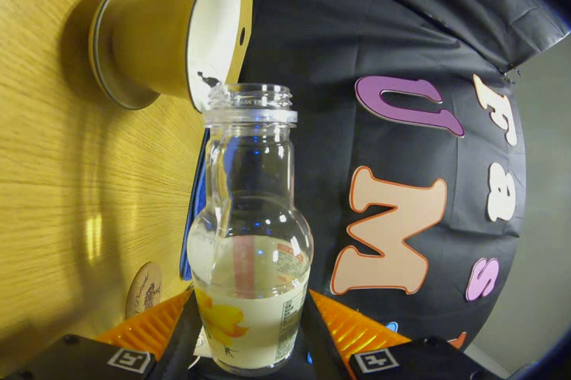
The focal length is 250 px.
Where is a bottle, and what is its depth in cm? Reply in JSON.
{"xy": [249, 242], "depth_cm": 9.4}
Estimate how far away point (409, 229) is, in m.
0.55
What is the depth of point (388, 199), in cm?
56.5
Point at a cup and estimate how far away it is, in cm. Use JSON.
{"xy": [177, 23], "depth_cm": 6.9}
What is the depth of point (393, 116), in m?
0.57
